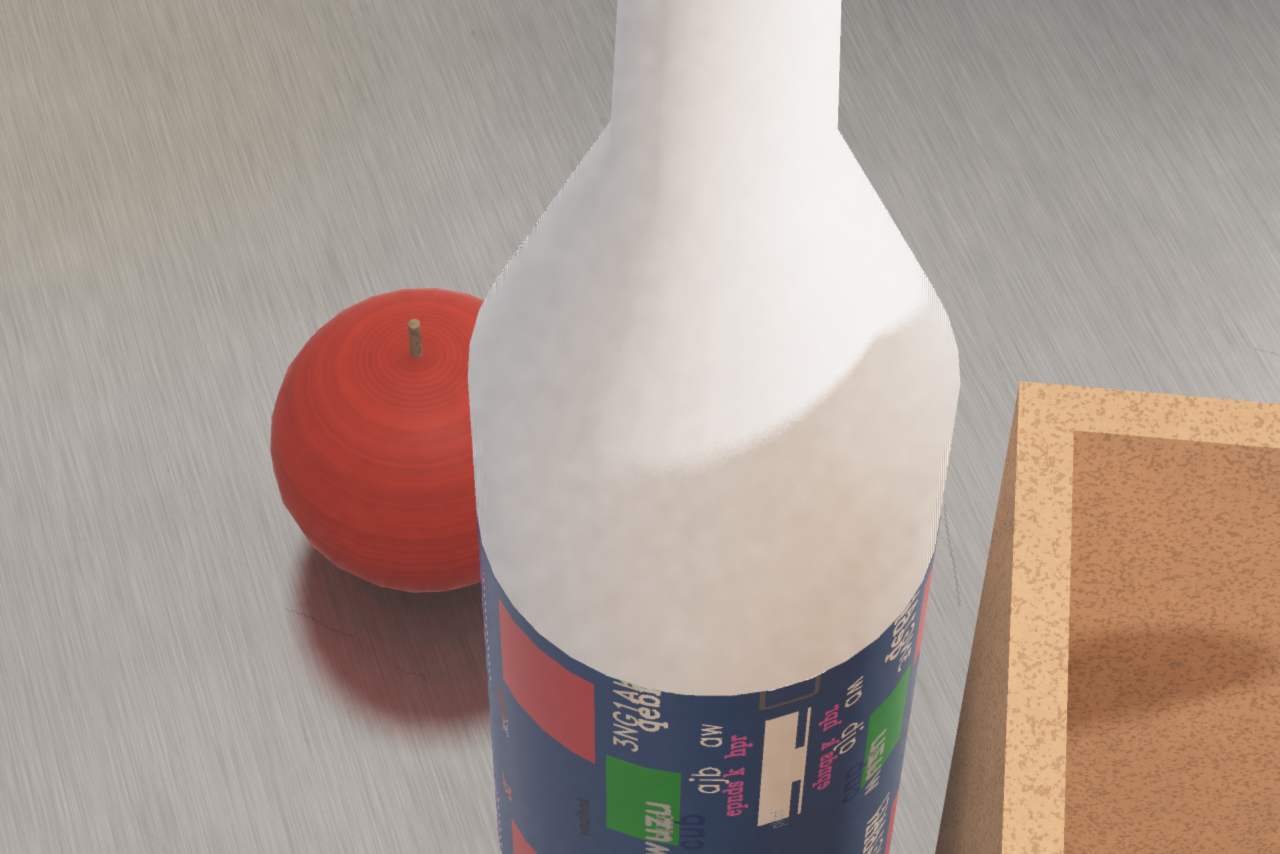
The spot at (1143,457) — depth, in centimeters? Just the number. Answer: 41.6
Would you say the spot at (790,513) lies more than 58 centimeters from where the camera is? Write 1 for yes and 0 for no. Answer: 0
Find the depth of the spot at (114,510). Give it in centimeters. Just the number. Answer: 67.1
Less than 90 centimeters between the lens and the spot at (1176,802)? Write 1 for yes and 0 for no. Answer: 1
